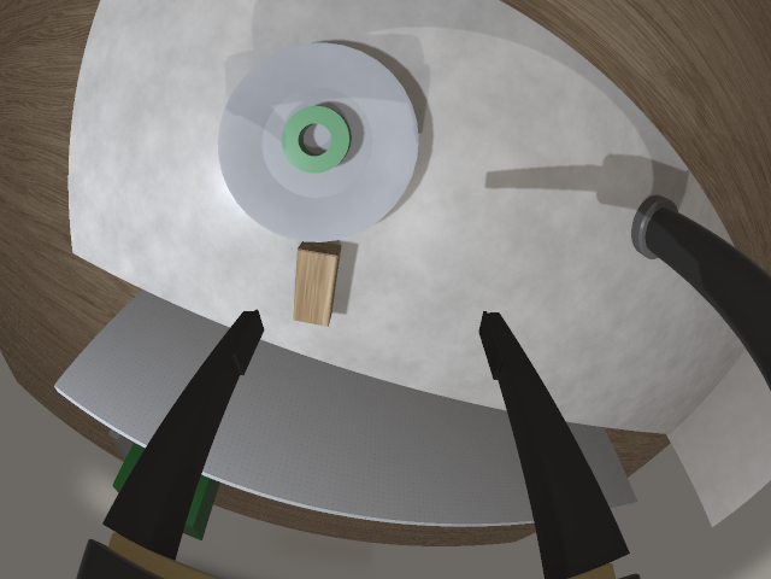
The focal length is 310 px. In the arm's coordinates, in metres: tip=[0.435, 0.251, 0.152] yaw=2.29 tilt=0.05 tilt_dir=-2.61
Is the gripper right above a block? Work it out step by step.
Block: at (316, 281)
Where the gripper would land: (379, 208)
Error right in the image ≈ -0.069 m
Error up in the image ≈ -0.076 m
Image right, in the arm's axes = (cos(yaw), sin(yaw)) = (cos(2.29), sin(2.29)) = (-0.659, 0.752)
Image up, in the arm's axes = (-sin(yaw), cos(yaw)) = (-0.752, -0.659)
Move = error right · image right + error up · image up = -0.069 · (-0.659, 0.752) + (-0.076) · (-0.752, -0.659) = (0.103, -0.002) m
Goal = tip + move = (0.435, 0.251) + (0.103, -0.002) = (0.538, 0.249) m
Length of the move = √(0.103² + (-0.002)²) = 0.103 m
Lined up (within 0.02 m)? 0.103 ≥ 0.02, so no
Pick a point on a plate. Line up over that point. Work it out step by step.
Plate: at (339, 188)
Where the gripper would land: (379, 208)
Error right in the image ≈ -0.041 m
Error up in the image ≈ 0.019 m
Image right, in the arm's axes = (cos(yaw), sin(yaw)) = (cos(2.29), sin(2.29)) = (-0.659, 0.752)
Image up, in the arm's axes = (-sin(yaw), cos(yaw)) = (-0.752, -0.659)
Move = error right · image right + error up · image up = -0.041 · (-0.659, 0.752) + 0.019 · (-0.752, -0.659) = (0.013, -0.043) m
Goal = tip + move = (0.435, 0.251) + (0.013, -0.043) = (0.448, 0.208) m
Length of the move = √(0.013² + (-0.043)²) = 0.045 m
Lined up to begin with (within 0.02 m)? 0.045 ≥ 0.02, so no
